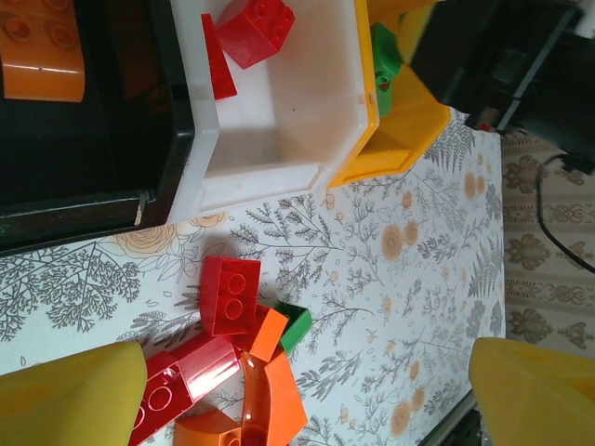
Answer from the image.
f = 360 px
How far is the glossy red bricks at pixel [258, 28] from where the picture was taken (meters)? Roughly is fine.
0.22 m.
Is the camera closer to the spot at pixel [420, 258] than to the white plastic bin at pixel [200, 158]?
No.
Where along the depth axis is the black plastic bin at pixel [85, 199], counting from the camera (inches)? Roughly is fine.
6 in.
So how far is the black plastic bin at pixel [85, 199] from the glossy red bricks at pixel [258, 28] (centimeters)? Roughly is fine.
14 cm.
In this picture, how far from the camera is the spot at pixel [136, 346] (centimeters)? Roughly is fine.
9 cm.
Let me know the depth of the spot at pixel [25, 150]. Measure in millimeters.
172 mm.
